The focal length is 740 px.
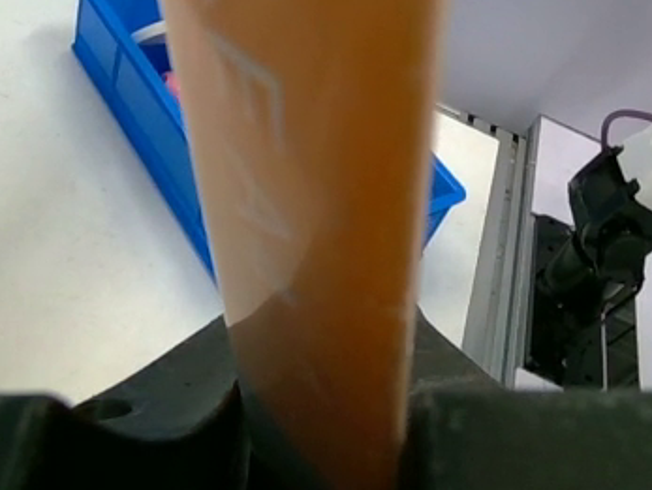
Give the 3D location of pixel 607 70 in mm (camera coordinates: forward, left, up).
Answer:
(826, -327, 202)

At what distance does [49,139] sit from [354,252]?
0.60m

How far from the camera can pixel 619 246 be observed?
582 mm

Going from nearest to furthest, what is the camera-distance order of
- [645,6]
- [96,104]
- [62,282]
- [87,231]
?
[62,282]
[87,231]
[96,104]
[645,6]

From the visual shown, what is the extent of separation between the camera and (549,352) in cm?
63.0

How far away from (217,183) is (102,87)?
0.64m

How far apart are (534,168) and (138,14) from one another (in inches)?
17.67

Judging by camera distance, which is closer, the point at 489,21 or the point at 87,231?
the point at 87,231

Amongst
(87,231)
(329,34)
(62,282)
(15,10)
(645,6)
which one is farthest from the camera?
(645,6)

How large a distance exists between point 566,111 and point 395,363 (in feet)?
2.87

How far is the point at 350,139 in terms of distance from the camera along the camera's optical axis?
50mm

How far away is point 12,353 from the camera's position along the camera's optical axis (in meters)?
0.48

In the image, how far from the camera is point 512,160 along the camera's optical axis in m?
0.83

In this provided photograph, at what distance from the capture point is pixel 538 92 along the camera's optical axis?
2.837 feet

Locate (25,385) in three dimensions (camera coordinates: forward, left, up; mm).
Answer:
(467, 184, -86)

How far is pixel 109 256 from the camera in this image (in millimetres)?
552

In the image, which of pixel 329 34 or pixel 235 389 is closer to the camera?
pixel 329 34

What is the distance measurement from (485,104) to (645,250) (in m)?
0.36

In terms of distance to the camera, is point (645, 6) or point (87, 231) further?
point (645, 6)

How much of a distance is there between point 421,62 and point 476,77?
0.86m

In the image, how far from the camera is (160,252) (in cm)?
57.0

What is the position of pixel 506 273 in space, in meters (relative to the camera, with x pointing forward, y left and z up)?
(0.686, -0.169, -0.026)

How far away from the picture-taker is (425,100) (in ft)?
0.16
